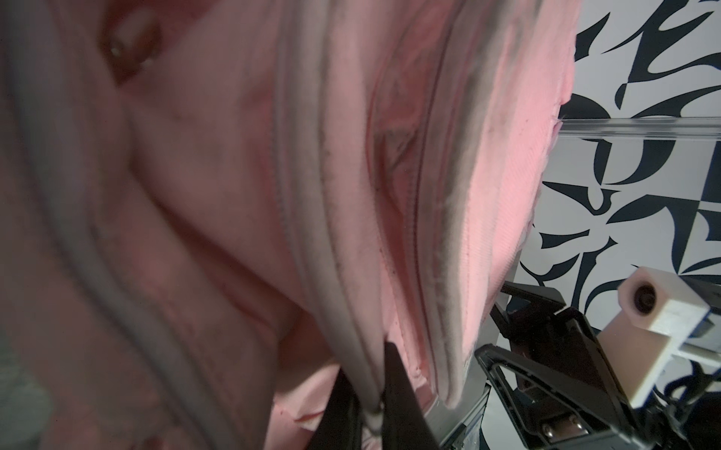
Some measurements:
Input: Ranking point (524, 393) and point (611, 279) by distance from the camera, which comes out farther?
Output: point (611, 279)
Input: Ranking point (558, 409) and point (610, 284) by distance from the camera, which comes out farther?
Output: point (610, 284)
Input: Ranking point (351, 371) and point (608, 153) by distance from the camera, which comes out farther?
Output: point (608, 153)
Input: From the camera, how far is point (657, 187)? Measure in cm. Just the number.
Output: 59.8
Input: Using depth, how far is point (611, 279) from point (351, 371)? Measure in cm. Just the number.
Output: 81.3
